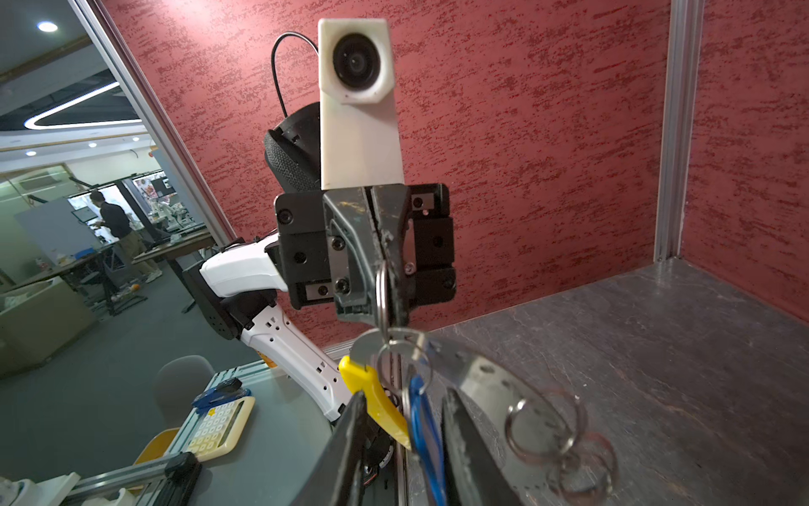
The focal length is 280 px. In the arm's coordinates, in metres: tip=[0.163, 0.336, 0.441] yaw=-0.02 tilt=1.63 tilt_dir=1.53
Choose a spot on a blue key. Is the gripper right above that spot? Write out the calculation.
Blue key: pixel (422, 433)
Spot straight below the gripper: below the image
Error right in the image ≈ 0.010 m
Error up in the image ≈ -0.016 m (as if seen from straight overhead; perspective puts the point's pixel above the landing spot)
Image right, in the arm's axes = (cos(yaw), sin(yaw)) = (cos(-0.02), sin(-0.02)) = (1.000, -0.020)
Image up, in the arm's axes = (-sin(yaw), cos(yaw)) = (0.020, 1.000)
Move = error right × image right + error up × image up = 0.010 × (1.000, -0.020) + (-0.016) × (0.020, 1.000) = (0.010, -0.016) m
Target = tip + move = (0.163, 0.336) + (0.010, -0.016) = (0.173, 0.320) m
Distance to move = √(0.010² + (-0.016)²) = 0.019 m
Lined up (within 0.02 m)? 0.019 < 0.02, so yes
